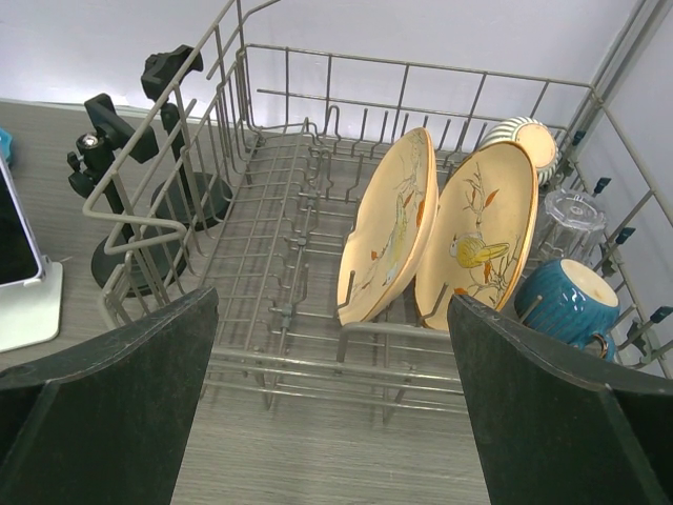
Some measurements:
[request] What side-to-side motion aligns the claw with the dish rack at pixel [313, 363]? Answer in cm.
[reply] Left by 1.4 centimeters.
[request] From the camera, how far is the phone at pixel [22, 263]? Answer in cm.
[reply] 40.8 centimeters.
[request] Left or right: which way must the jaws travel to line up with the phone at pixel [22, 263]?
[reply] Left.
